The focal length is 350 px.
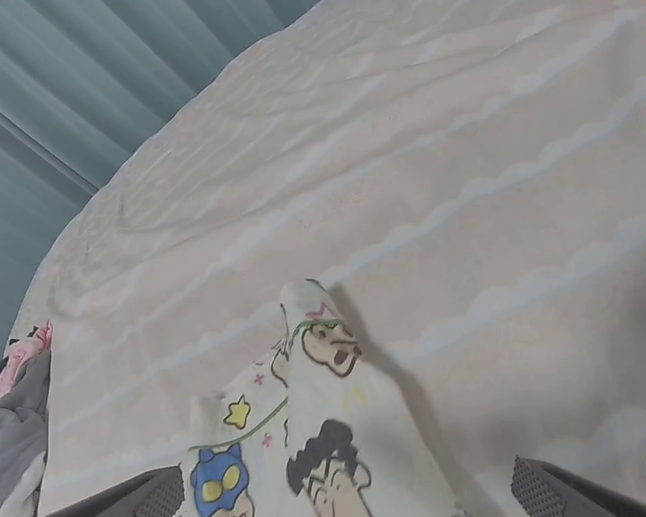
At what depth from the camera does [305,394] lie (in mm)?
167

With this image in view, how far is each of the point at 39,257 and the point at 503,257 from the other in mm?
1960

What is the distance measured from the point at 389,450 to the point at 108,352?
1.258 ft

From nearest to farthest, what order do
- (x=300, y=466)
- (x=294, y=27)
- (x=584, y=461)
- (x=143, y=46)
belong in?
(x=584, y=461), (x=300, y=466), (x=294, y=27), (x=143, y=46)

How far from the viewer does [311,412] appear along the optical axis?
16.1 centimetres

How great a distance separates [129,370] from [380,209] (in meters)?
0.292

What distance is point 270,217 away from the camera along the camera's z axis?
0.309 m

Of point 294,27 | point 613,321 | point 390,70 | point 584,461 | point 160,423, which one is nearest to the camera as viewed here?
point 584,461

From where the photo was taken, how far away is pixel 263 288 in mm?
267

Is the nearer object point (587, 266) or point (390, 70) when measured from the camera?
point (587, 266)

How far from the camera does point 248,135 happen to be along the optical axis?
1.585 feet

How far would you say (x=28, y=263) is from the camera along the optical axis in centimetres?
146.3

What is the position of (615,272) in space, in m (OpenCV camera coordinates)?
(0.136, 0.003, 0.133)

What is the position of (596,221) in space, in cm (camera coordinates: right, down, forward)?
(14.0, -2.2, 15.1)

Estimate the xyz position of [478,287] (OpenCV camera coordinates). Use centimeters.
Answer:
(8.0, 1.4, 17.1)

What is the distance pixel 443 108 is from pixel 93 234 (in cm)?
82.7

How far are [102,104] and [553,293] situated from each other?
147.1 centimetres

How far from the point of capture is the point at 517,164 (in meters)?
0.200

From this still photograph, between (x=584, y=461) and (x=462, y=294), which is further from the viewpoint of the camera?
(x=462, y=294)

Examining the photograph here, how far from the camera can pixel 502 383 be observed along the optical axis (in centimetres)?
13.8

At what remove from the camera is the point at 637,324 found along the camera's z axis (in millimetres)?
116

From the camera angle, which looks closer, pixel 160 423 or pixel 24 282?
pixel 160 423

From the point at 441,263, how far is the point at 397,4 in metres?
0.505
